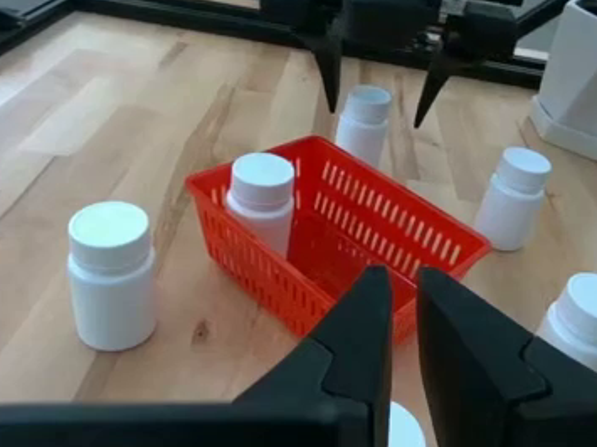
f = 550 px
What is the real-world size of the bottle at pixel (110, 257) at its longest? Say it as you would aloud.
eight centimetres

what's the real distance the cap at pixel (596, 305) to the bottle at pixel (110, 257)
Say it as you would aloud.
twenty-three centimetres

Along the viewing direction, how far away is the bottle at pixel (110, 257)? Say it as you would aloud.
twenty-five centimetres

